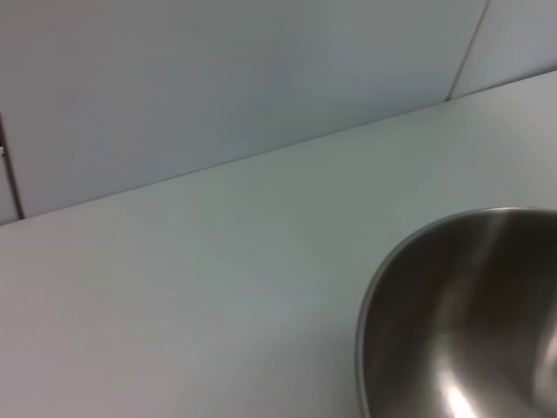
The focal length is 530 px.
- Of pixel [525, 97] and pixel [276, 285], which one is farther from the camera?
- pixel [525, 97]
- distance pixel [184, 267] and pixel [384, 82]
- 9.4 in
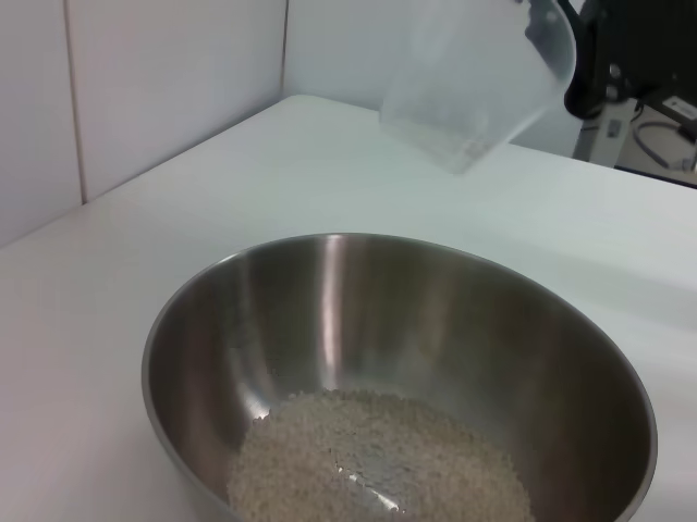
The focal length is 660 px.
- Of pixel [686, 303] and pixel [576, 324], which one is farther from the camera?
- pixel [686, 303]
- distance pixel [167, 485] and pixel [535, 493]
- 7.2 in
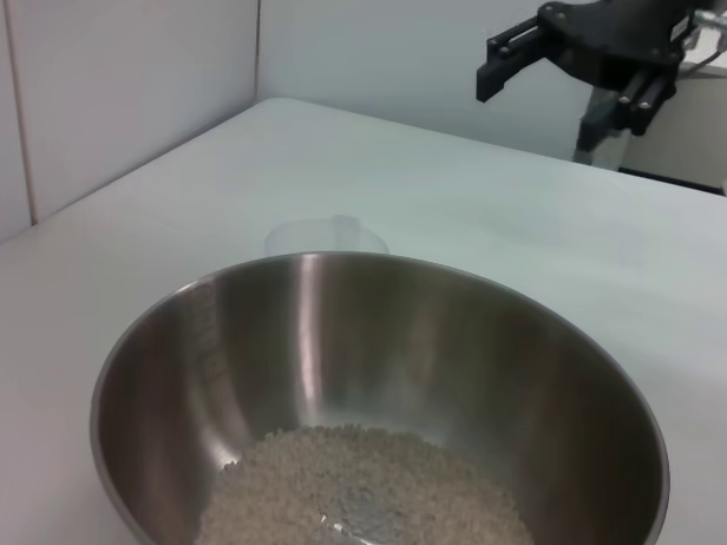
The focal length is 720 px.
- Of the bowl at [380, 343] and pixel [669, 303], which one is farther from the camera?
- pixel [669, 303]
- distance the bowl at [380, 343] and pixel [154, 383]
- 5.0 in
